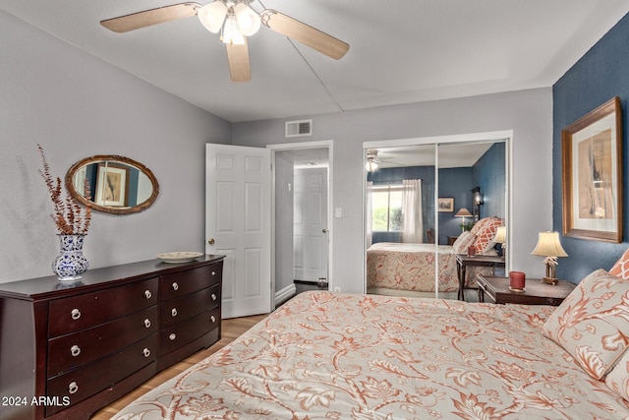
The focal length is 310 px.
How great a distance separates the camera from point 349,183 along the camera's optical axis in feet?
12.3

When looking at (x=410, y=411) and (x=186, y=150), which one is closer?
(x=410, y=411)

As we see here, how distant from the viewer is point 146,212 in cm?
299

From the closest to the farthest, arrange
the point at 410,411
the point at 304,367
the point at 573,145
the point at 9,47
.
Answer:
the point at 410,411
the point at 304,367
the point at 9,47
the point at 573,145

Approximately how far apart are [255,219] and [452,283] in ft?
8.06

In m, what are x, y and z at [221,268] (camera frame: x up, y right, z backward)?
(-0.61, -0.97, -3.23)

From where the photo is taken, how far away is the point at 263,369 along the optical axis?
1.09 m

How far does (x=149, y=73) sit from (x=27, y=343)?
2.27 metres

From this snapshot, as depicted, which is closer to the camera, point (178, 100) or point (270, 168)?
point (178, 100)

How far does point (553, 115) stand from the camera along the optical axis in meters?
3.01

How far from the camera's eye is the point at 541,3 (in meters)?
1.86

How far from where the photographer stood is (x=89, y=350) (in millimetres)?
1928

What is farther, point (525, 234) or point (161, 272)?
point (525, 234)

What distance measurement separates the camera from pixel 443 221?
346 centimetres

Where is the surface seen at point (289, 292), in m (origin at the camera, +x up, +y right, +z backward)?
(-1.35, -0.41, -5.04)

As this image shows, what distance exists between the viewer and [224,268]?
12.4ft

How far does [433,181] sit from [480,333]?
2313 millimetres

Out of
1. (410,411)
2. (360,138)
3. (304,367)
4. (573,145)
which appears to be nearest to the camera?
(410,411)

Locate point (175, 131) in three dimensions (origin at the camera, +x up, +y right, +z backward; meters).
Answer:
(0.85, -1.51, -3.35)

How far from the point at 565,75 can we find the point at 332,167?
7.79 feet

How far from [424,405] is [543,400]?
0.36m

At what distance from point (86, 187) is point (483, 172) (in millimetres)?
3711

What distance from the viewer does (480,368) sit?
3.64 ft
